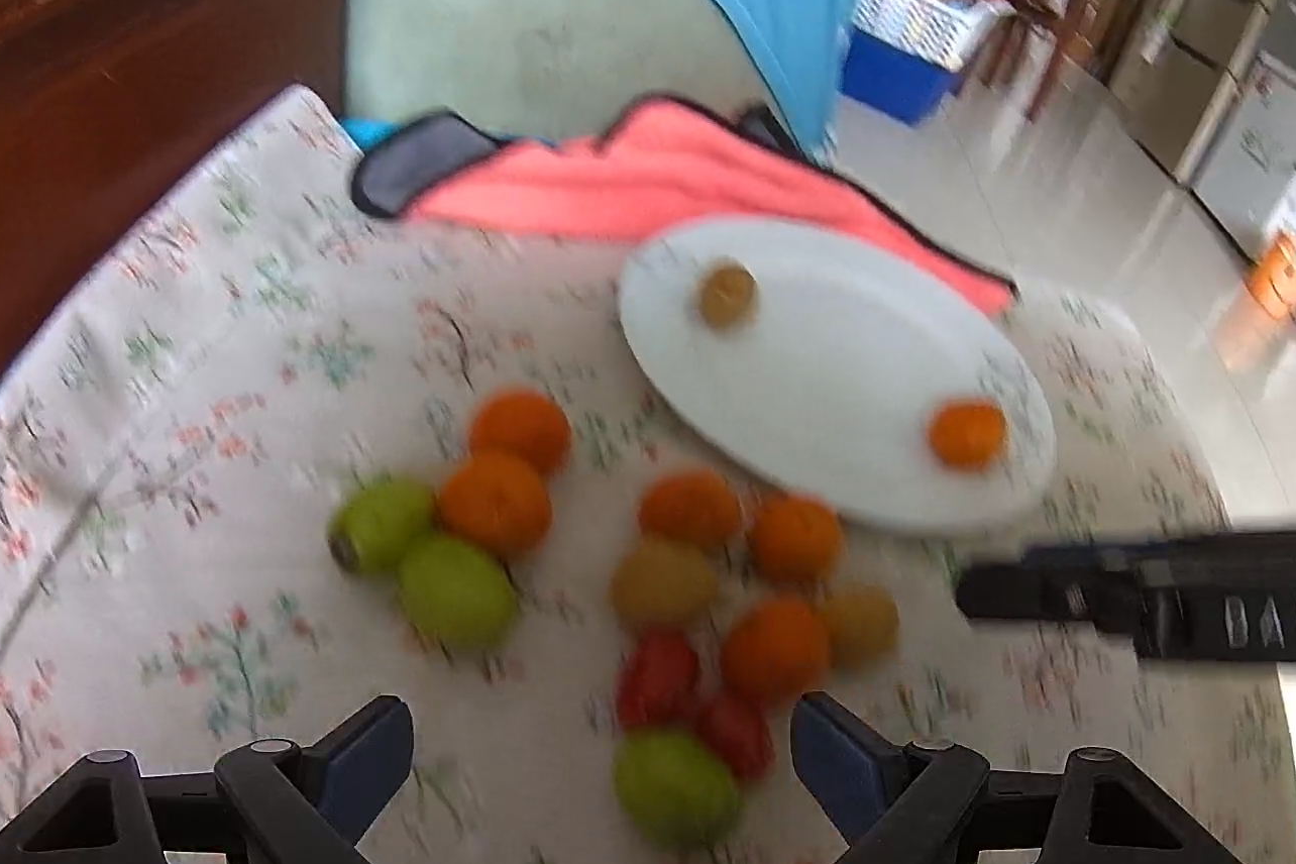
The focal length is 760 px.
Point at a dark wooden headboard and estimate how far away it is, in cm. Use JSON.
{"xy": [145, 44], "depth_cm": 22.3}
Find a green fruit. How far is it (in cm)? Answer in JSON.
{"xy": [459, 596], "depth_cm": 20.1}
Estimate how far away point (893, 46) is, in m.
1.402
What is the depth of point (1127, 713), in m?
0.235
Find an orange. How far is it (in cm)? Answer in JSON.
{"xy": [493, 505], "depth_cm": 21.6}
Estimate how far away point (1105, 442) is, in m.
0.336
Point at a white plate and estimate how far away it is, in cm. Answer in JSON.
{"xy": [824, 391], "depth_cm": 30.6}
